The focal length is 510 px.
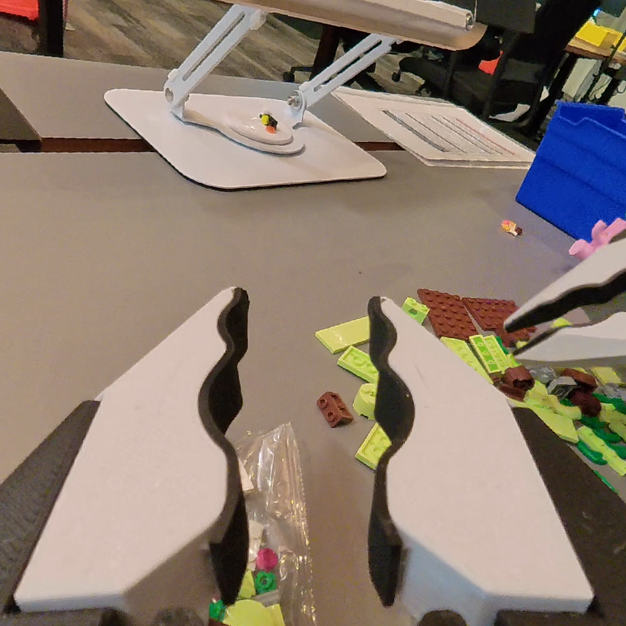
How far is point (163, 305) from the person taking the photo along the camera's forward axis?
265 millimetres

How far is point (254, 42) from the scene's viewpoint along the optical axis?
142.76 inches

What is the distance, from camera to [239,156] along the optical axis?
0.427 m

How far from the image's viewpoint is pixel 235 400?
10.2cm

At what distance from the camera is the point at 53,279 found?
0.255 m

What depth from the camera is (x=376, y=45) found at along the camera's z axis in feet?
1.506

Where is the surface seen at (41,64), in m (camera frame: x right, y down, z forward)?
(-0.232, -0.210, 0.460)

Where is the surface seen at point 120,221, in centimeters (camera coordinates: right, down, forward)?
(-11.4, -5.3, 31.3)

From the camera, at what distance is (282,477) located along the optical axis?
0.646 ft

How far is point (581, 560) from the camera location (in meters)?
0.065

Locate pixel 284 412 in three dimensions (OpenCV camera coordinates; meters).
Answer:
(-0.013, 0.047, 0.233)

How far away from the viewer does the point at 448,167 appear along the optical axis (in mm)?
601
